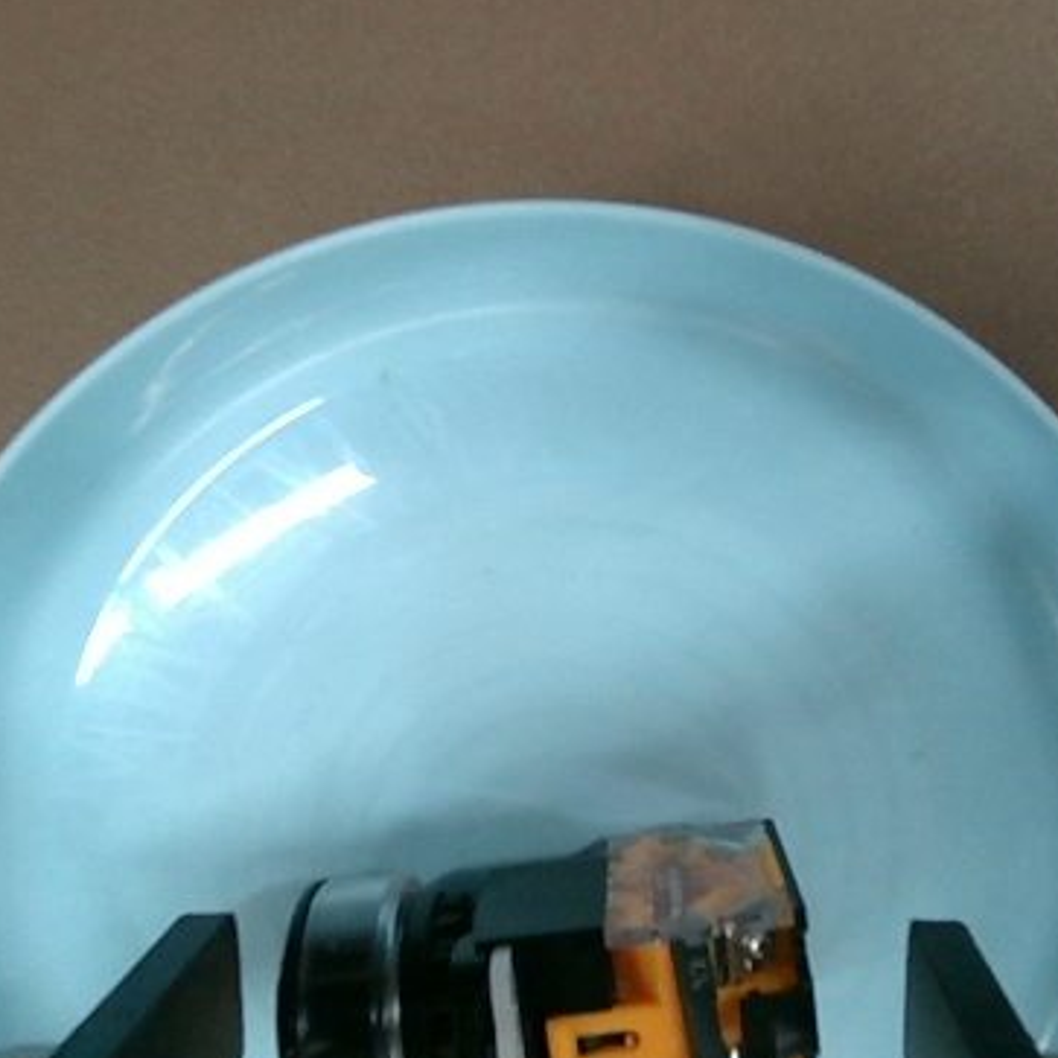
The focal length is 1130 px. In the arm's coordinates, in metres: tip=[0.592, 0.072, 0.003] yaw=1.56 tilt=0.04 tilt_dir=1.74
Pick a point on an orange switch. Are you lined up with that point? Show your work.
Orange switch: at (578, 1009)
Going straight down, the gripper lands at: (573, 981)
Gap right in the picture ≈ 0.002 m
Gap up in the picture ≈ 0.009 m, ignoring height (the point only appears below the landing spot because of the viewpoint)
Picture right, in the arm's axes = (cos(yaw), sin(yaw)) = (cos(1.56), sin(1.56)) = (0.011, 1.000)
Picture up, in the arm's axes = (-sin(yaw), cos(yaw)) = (-1.000, 0.011)
Move = gap right · picture right + gap up · picture up = 0.002 · (0.011, 1.000) + 0.009 · (-1.000, 0.011) = (-0.009, 0.002) m
New position = tip + move = (0.592, 0.072) + (-0.009, 0.002) = (0.583, 0.074) m
Length of the move = √((-0.009)² + 0.002²) = 0.009 m
Lined up (within 0.02 m)? 0.009 < 0.02, so yes
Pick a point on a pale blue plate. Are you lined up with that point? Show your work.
Pale blue plate: at (578, 485)
Going straight down, the gripper lands at: (573, 981)
Gap right in the picture ≈ 0.002 m
Gap up in the picture ≈ 0.072 m
Picture right, in the arm's axes = (cos(yaw), sin(yaw)) = (cos(1.56), sin(1.56)) = (0.011, 1.000)
Picture up, in the arm's axes = (-sin(yaw), cos(yaw)) = (-1.000, 0.011)
Move = gap right · picture right + gap up · picture up = 0.002 · (0.011, 1.000) + 0.072 · (-1.000, 0.011) = (-0.072, 0.003) m
New position = tip + move = (0.592, 0.072) + (-0.072, 0.003) = (0.520, 0.075) m
Length of the move = √((-0.072)² + 0.003²) = 0.072 m
Lined up (within 0.02 m)? 0.072 ≥ 0.02, so no
